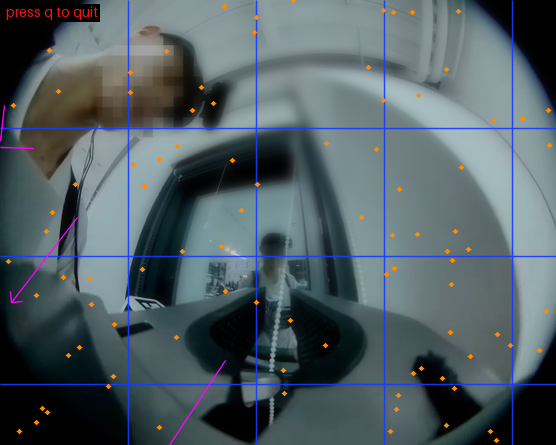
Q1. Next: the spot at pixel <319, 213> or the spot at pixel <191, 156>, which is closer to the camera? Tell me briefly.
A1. The spot at pixel <319, 213>.

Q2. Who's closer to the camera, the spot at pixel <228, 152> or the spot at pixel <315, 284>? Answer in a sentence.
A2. The spot at pixel <315, 284> is nearer the lens.

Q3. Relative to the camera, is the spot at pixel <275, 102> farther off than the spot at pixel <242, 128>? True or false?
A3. true

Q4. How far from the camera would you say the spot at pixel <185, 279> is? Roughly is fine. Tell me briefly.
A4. Roughly 533 mm from the viewpoint.

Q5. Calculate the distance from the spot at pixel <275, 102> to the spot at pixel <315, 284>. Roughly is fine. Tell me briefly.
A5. Just about 1105 mm.

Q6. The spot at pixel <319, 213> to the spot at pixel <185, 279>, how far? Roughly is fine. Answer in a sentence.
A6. It comes to 670 mm.

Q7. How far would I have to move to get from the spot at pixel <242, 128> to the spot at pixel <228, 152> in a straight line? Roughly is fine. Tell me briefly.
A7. Best guess: 185 mm.

